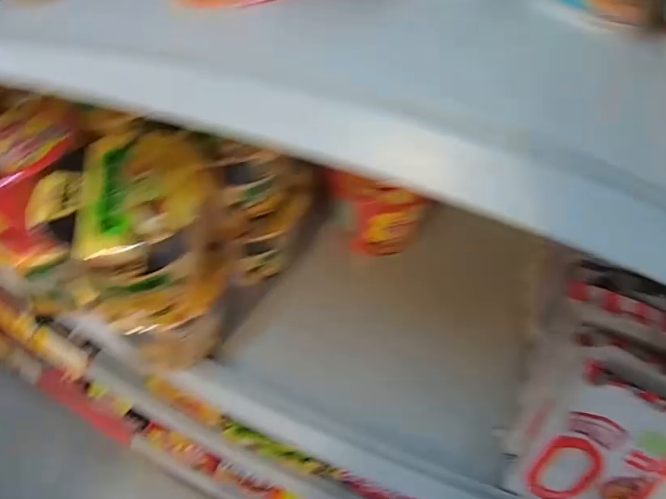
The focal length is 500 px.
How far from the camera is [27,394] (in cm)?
133.7

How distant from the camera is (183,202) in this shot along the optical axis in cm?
35.6

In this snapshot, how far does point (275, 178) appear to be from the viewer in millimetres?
499

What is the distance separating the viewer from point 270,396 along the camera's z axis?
0.497 m

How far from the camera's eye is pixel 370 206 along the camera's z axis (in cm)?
59.0
